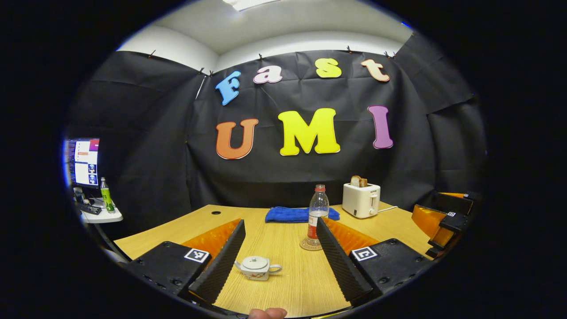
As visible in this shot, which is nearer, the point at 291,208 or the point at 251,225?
the point at 251,225

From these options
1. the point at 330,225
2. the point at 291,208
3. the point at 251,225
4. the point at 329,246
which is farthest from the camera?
the point at 291,208

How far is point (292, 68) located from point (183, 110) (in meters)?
0.941

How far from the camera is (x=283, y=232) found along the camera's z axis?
18.55 inches

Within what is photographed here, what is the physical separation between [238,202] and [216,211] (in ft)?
0.556

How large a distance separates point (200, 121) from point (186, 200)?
0.705 meters

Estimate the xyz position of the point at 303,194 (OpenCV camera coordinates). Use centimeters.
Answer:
(11.7, 20.5, 74.8)

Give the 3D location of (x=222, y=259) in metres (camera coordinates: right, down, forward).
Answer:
(-0.040, 0.075, 0.067)

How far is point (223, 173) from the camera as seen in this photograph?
0.843 m

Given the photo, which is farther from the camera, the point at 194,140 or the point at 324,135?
the point at 194,140

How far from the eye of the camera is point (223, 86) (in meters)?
0.983

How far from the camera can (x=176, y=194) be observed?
772 mm

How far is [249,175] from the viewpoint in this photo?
0.811 metres

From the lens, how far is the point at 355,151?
0.701 metres

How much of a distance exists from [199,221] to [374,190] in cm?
79.3

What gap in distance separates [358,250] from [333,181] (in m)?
0.701

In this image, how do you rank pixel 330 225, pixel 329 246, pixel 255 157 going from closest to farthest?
pixel 329 246, pixel 330 225, pixel 255 157

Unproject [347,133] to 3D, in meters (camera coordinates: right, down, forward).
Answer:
(0.372, -0.184, 0.725)

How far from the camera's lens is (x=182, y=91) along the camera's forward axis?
0.846 meters

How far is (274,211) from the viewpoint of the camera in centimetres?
66.0

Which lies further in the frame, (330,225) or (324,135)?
(324,135)

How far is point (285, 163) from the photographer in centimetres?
78.4

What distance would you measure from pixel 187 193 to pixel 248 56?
63.24 inches
